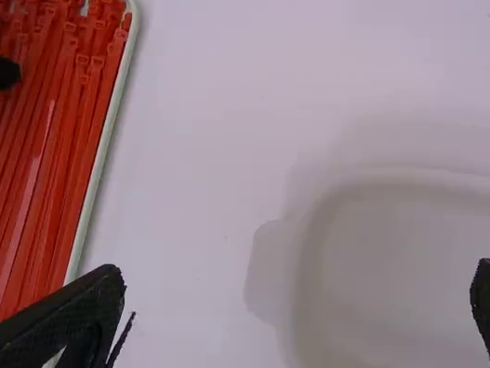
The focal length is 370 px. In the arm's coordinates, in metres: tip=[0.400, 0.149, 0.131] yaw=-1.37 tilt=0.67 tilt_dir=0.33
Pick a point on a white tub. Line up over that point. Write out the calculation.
White tub: at (435, 201)
Going straight down, the gripper lands at: (325, 248)
Offset right in the image ≈ 0.077 m
Offset up in the image ≈ 0.030 m
Image right, in the arm's axes = (cos(yaw), sin(yaw)) = (cos(-1.37), sin(-1.37)) = (0.199, -0.980)
Image up, in the arm's axes = (-sin(yaw), cos(yaw)) = (0.980, 0.199)
Move = offset right × image right + offset up × image up = 0.077 × (0.199, -0.980) + 0.030 × (0.980, 0.199) = (0.045, -0.069) m
Goal = tip + move = (0.400, 0.149) + (0.045, -0.069) = (0.445, 0.080) m
Length of the move = √(0.045² + (-0.069)²) = 0.082 m
Lined up before moving (within 0.02 m)? 0.082 ≥ 0.02, so no
